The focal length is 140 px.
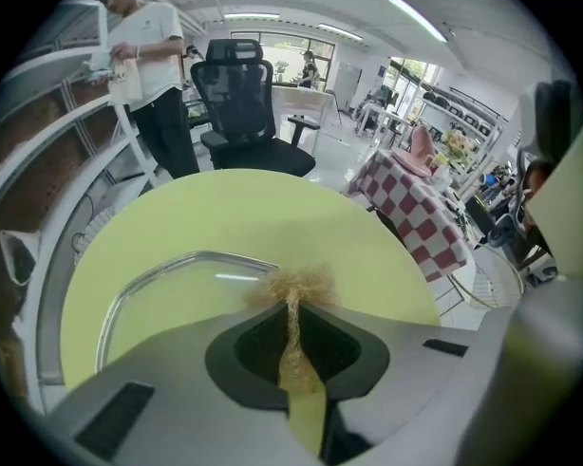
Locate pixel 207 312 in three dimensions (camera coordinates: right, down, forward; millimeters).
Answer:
(-83, 79, 120)

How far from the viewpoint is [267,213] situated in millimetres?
201

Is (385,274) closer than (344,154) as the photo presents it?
Yes

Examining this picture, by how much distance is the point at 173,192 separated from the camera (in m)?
0.20

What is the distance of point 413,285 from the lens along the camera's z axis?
0.17 metres

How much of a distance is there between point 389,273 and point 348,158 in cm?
238.4

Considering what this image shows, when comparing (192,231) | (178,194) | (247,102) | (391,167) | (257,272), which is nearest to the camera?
(257,272)

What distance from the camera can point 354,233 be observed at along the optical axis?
20.2 centimetres

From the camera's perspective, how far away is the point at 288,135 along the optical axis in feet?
6.66

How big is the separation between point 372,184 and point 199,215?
0.80 m

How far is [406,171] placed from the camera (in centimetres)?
53.7

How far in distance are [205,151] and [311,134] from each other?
5.998ft

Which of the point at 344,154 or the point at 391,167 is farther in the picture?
the point at 344,154

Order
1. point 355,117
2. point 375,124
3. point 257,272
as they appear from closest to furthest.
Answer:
point 257,272
point 375,124
point 355,117

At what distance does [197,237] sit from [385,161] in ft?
2.60

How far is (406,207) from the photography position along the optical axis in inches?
20.96

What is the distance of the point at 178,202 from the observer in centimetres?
19.0

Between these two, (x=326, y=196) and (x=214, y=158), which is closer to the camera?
(x=326, y=196)

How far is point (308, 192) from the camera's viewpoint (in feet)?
0.78

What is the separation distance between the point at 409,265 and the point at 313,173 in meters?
1.67

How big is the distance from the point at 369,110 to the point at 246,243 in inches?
161.19

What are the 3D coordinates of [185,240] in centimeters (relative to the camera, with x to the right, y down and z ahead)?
(-13.6, 1.0, 16.1)

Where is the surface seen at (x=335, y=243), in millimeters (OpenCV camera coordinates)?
(59, 14, 188)
